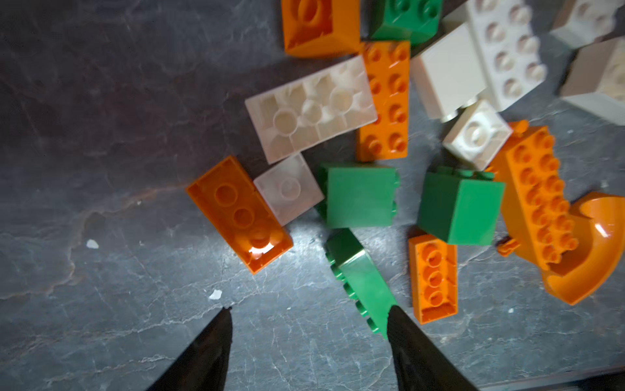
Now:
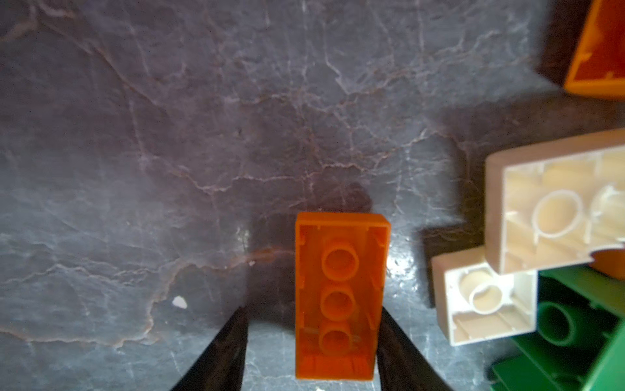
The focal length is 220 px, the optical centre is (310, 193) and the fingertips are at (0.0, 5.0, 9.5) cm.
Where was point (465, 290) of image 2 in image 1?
[275, 187]
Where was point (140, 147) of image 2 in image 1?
[36, 133]
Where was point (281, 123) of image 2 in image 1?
[133, 101]
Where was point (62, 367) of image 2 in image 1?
[5, 322]
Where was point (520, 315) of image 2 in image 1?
[312, 191]
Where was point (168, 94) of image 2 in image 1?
[49, 94]
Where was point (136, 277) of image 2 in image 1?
[53, 232]
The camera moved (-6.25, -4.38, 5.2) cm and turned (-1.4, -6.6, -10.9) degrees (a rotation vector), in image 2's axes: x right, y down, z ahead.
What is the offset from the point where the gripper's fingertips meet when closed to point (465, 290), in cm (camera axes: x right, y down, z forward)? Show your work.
Match in image 1: (275, 187)
Lens distortion: small
Corrected for the turn = (275, 187) rotated by (1.4, 6.6, 10.9) degrees = (303, 178)
Parallax in x = 303 − 465 = -162 px
Pixels from centre = 303 − 310 = -7 px
Depth = (focal length × move right − pixels from centre × move ahead) ÷ parallax = (220 × (-6.25) − (-7) × 5.2) ÷ (-162) = (-1375 − (-36.4)) ÷ (-162) = -1338.6 ÷ (-162) = 8.3 cm
Right of the camera ≈ 5.9 cm
Down from the camera ≈ 3.4 cm
From the fingertips = (right, down, depth) − fingertips = (5.9, 3.4, 8.3) − (0.0, 5.0, 9.5) = (5.9, -1.6, -1.2) cm
Between the fingers? no
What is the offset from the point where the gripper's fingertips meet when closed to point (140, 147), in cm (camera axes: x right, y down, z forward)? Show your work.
Match in image 1: (36, 133)
Lens distortion: small
Corrected for the turn = (36, 133) rotated by (1.4, 6.6, 10.9) degrees = (105, 92)
Parallax in y = 92 − 147 = -55 px
Pixels from centre = 92 − 193 = -101 px
Depth = (focal length × move down − pixels from centre × move ahead) ÷ parallax = (220 × (-4.38) − (-101) × 5.2) ÷ (-55) = (-963.6 − (-525.2)) ÷ (-55) = -438.4 ÷ (-55) = 8.0 cm
Right of the camera = (x − centre x) × depth ÷ focal length = (140 − 310) × 8.0 ÷ 220 = -6.2 cm
Down from the camera = (y − centre y) × depth ÷ focal length = (147 − 193) × 8.0 ÷ 220 = -1.7 cm
From the fingertips = (right, down, depth) − fingertips = (-6.2, -1.7, 8.0) − (0.0, 5.0, 9.5) = (-6.2, -6.7, -1.5) cm
Between the fingers? no
